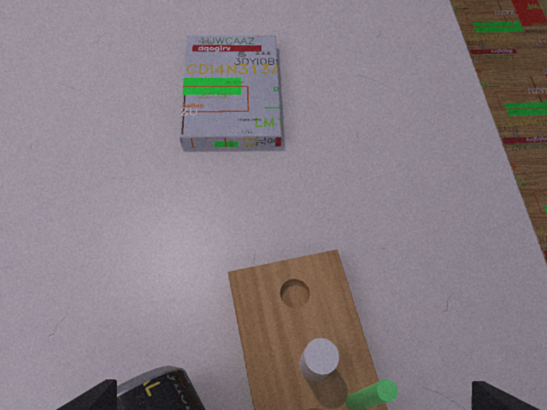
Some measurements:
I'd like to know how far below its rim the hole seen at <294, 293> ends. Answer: About 0.6 cm
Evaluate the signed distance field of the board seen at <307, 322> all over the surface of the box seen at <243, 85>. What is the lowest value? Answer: About 9.0 cm
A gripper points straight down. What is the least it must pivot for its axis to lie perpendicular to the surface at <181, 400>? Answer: About 55°
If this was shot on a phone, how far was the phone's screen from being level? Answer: About 28°
